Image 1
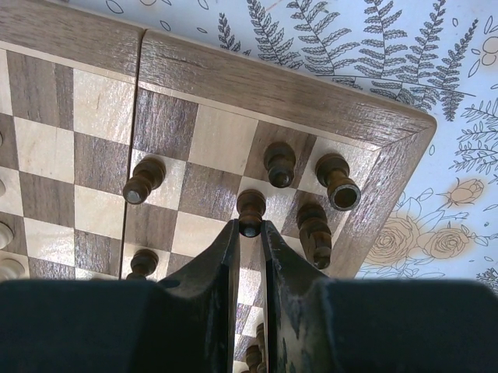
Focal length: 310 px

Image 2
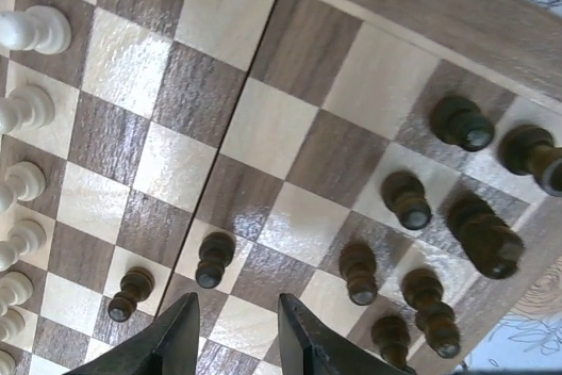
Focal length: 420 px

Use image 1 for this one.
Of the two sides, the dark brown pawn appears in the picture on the left.
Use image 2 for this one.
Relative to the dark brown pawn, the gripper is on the right.
